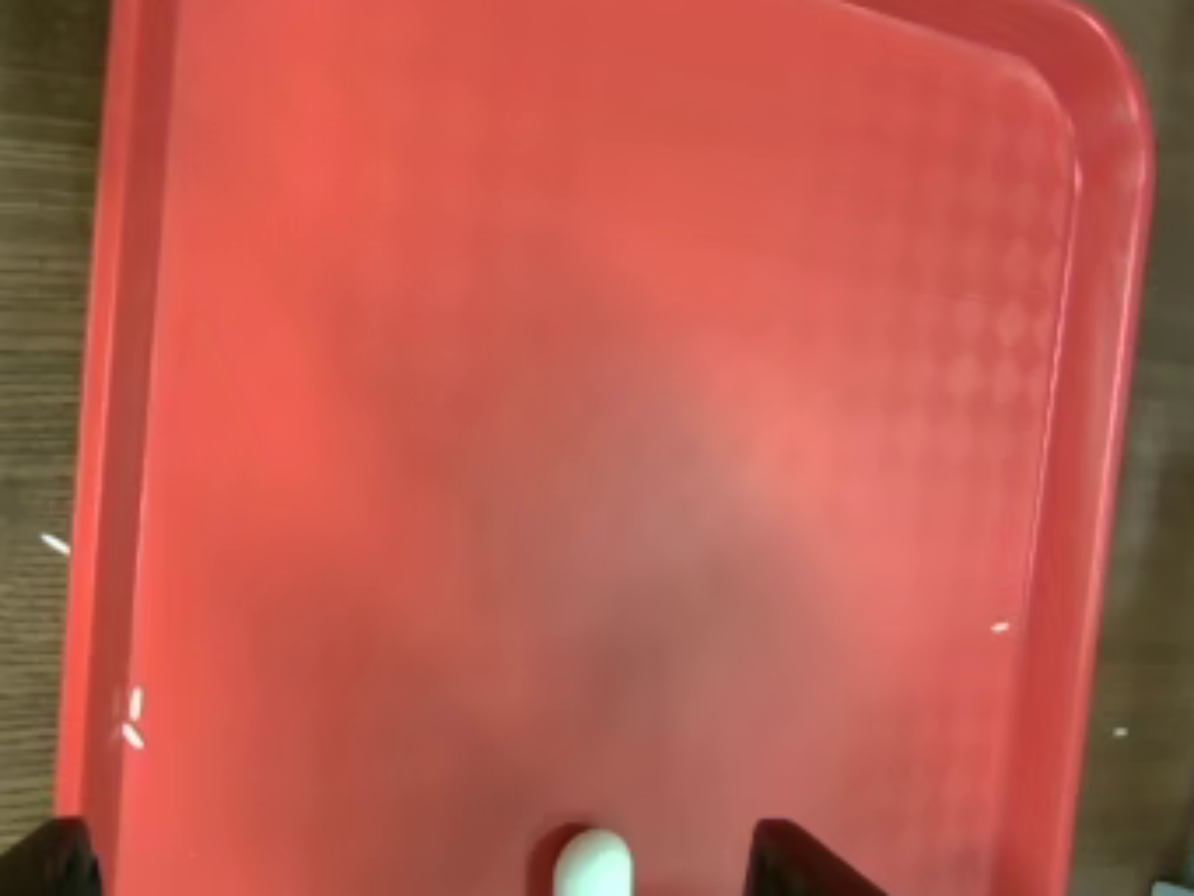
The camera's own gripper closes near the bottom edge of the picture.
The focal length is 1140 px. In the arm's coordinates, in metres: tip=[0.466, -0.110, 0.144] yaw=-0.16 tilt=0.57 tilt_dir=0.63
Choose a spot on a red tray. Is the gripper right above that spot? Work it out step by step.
Red tray: at (621, 208)
Going straight down, the gripper lands at: (129, 598)
Offset right in the picture: about 0.118 m
Offset up in the picture: about 0.087 m
Picture right, in the arm's axes = (cos(yaw), sin(yaw)) = (cos(-0.16), sin(-0.16)) = (0.987, -0.159)
Picture up, in the arm's axes = (-sin(yaw), cos(yaw)) = (0.159, 0.987)
Move = offset right * picture right + offset up * picture up = 0.118 * (0.987, -0.159) + 0.087 * (0.159, 0.987) = (0.130, 0.067) m
New position = tip + move = (0.466, -0.110) + (0.130, 0.067) = (0.596, -0.043) m
Length of the move = sqrt(0.130^2 + 0.067^2) = 0.146 m
Lined up (within 0.02 m)? 0.146 >= 0.02, so no
